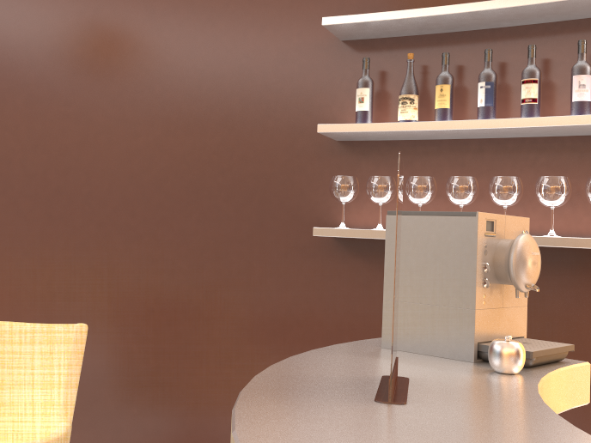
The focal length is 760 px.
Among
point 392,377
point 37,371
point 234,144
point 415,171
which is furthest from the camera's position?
point 234,144

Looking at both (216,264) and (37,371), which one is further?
(216,264)

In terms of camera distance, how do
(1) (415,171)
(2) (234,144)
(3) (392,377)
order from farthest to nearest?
(2) (234,144), (1) (415,171), (3) (392,377)

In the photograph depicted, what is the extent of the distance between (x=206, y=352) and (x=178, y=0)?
167 centimetres

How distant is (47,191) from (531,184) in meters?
2.23

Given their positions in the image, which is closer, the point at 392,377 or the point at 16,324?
the point at 392,377

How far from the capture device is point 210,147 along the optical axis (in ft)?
11.6

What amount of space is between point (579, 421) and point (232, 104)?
6.35ft

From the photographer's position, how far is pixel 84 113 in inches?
144

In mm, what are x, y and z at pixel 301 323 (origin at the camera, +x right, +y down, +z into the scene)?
(23, 445, 3367)

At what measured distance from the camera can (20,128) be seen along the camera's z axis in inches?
146

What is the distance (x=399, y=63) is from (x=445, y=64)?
26 cm

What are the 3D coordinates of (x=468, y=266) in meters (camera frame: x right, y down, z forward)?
(0.39, 0.10, 1.77)

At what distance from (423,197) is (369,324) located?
0.61 metres

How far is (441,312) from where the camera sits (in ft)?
5.95

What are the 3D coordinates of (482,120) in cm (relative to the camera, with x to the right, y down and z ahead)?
(69, -37, 285)

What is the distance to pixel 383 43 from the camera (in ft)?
10.8

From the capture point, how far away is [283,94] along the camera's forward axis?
3.43m

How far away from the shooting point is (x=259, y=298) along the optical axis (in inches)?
135

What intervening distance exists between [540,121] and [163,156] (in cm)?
171

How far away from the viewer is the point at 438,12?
2935 millimetres

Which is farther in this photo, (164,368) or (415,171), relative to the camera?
(164,368)

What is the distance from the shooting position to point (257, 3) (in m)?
3.49
